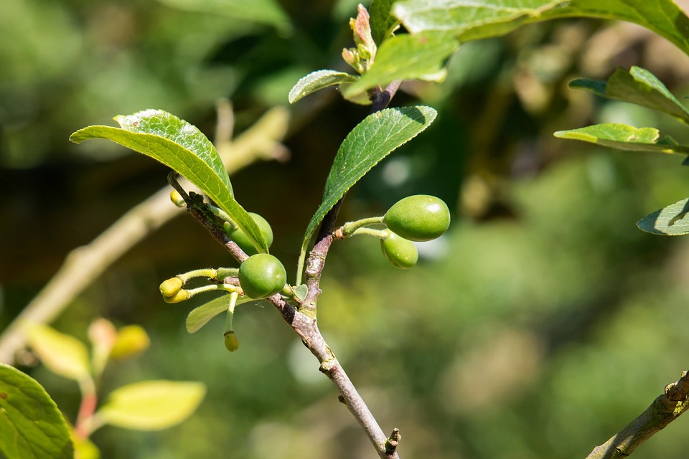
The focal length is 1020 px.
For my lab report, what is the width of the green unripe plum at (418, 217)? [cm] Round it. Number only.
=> 1
